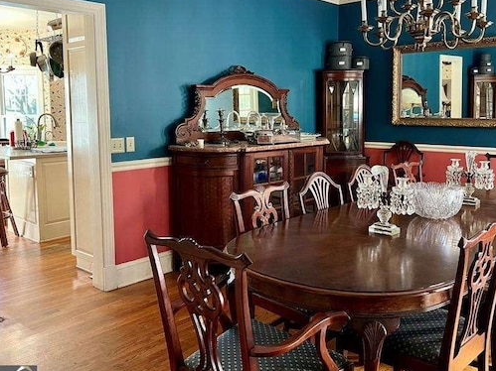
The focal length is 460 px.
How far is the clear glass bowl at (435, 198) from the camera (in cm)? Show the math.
Opposite edges: (412, 196), (464, 196)
True size ≈ 28.2 cm
Size in pixels = 464 − 412 = 52 px
Distance = focal length × true size ÷ size in pixels = 460 × 28.2 ÷ 52 = 249.5 cm
